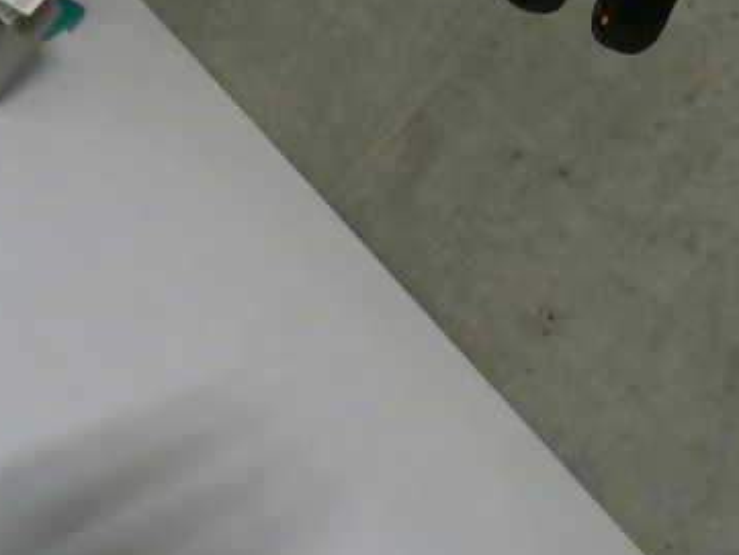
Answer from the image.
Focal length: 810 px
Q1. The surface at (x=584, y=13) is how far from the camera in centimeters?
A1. The depth is 63.3 centimeters.

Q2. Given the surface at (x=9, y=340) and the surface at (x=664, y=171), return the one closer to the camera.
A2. Pretty sure it's the surface at (x=9, y=340).

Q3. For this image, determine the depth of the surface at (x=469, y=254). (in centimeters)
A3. I'd estimate 69.8 centimeters.

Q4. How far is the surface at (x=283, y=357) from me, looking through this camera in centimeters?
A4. Depth: 50.4 centimeters.

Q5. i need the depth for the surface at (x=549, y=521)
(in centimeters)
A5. I'd estimate 59.3 centimeters.

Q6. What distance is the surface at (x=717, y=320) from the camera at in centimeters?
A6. It's 62.4 centimeters away.

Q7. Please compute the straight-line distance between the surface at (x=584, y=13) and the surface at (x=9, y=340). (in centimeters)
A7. The distance is about 49.1 centimeters.

